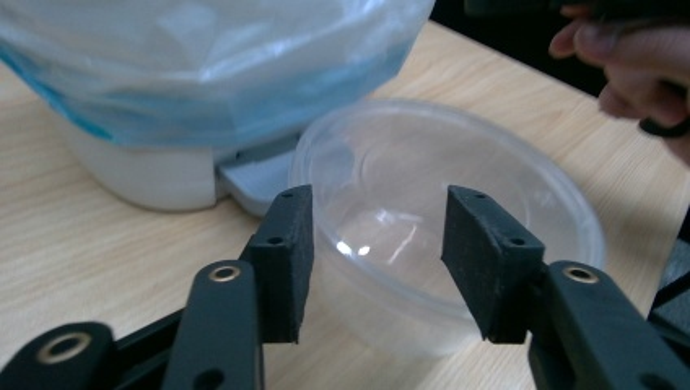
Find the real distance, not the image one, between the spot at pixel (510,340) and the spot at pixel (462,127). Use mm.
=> 125 mm
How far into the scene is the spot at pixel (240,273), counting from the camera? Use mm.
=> 69 mm
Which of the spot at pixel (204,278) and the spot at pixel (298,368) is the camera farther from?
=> the spot at pixel (298,368)
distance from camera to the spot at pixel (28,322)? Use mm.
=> 137 mm
